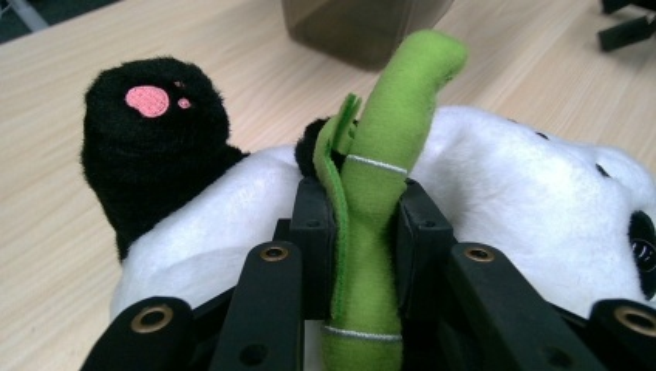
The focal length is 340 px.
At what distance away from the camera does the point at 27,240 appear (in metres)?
0.214

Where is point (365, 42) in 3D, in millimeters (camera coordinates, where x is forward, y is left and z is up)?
(301, -34, 129)

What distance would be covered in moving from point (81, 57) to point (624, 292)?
0.426 meters

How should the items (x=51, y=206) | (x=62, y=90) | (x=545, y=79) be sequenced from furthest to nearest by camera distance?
(x=545, y=79), (x=62, y=90), (x=51, y=206)

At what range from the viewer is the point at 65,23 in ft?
1.184

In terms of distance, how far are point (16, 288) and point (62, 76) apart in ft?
0.678

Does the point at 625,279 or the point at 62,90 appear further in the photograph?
the point at 62,90

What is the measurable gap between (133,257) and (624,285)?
122mm

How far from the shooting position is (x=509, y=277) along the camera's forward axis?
0.200 feet

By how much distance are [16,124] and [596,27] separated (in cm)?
60.1

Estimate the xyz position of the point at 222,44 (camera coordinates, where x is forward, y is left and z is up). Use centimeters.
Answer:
(34.7, 11.0, 14.7)

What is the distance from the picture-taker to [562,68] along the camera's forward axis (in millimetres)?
344

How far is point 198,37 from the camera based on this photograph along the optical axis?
352mm

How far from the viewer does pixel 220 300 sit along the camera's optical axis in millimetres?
65

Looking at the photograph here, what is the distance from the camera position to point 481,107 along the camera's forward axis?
0.994ft

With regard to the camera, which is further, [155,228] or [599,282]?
[155,228]

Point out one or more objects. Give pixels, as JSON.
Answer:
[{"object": "pink sole", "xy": [146, 101]}]

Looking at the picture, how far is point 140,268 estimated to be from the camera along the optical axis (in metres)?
0.087
